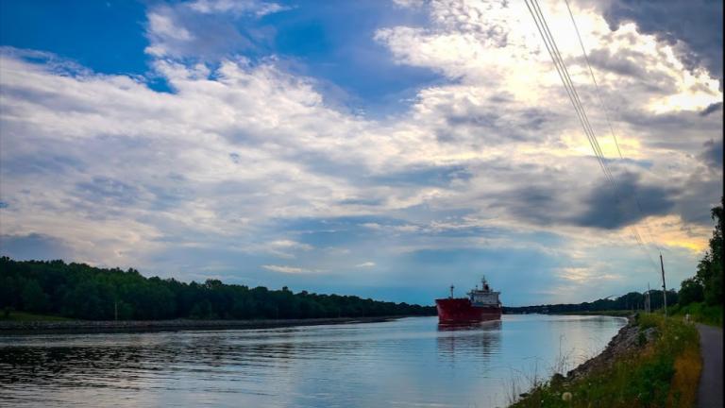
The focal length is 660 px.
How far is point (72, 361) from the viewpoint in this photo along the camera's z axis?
5397 cm

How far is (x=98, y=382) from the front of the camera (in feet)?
129

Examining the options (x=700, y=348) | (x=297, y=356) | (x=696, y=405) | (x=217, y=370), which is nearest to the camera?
(x=696, y=405)

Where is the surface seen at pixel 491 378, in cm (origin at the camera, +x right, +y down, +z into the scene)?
(795, 1075, 4053)

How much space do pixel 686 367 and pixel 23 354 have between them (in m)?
57.4

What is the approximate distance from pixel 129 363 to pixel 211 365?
296 inches

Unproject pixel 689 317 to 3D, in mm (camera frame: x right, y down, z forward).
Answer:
(33411, 11619, 67062)

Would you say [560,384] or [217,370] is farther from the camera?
[217,370]

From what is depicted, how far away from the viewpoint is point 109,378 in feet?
136

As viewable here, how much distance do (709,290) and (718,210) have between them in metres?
17.2

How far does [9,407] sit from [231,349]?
139 ft

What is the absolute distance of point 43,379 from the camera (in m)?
40.0

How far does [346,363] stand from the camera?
172ft

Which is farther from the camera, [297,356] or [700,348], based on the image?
[297,356]

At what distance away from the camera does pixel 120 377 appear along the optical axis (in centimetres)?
4216

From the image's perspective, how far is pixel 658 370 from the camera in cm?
1673

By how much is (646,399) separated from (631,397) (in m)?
0.94

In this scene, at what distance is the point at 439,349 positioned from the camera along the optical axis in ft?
220

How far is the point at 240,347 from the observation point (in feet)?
251

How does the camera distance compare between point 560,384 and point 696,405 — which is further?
point 560,384

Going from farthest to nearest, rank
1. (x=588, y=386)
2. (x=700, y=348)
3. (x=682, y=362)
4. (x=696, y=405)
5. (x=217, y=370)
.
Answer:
1. (x=217, y=370)
2. (x=700, y=348)
3. (x=682, y=362)
4. (x=588, y=386)
5. (x=696, y=405)

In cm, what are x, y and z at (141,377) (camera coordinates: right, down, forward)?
(-1432, 1120, 4247)

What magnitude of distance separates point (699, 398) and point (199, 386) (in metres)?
27.6
